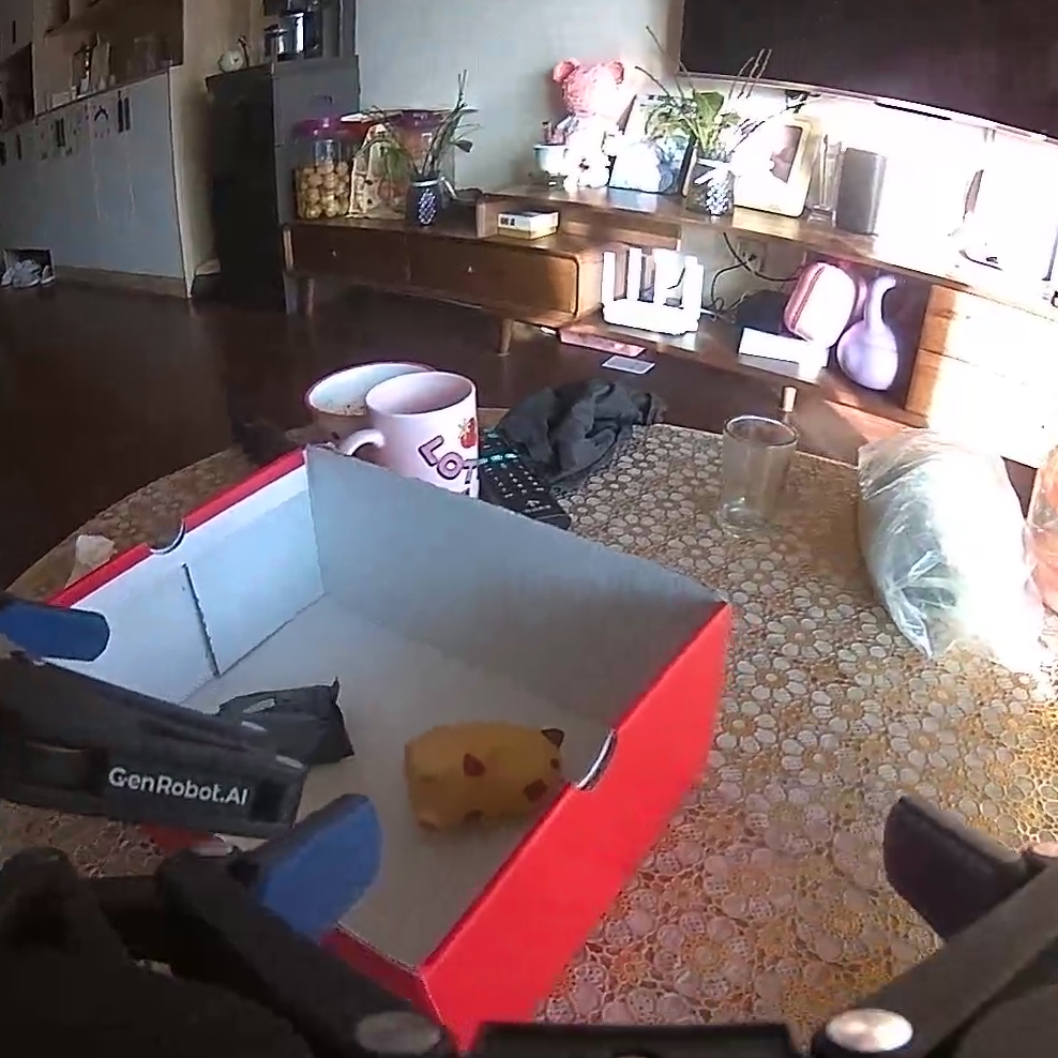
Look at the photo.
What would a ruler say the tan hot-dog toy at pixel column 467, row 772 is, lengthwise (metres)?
About 0.071 m, I think.
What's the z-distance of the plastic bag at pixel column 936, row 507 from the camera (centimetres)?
Close to 49.2 cm.
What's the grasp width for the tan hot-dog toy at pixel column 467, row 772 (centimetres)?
Best guess: 4.5 cm.
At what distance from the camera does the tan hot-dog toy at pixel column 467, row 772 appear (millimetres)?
Its depth is about 344 mm.
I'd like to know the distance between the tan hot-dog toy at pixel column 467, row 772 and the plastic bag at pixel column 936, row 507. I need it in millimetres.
My estimate is 338 mm.
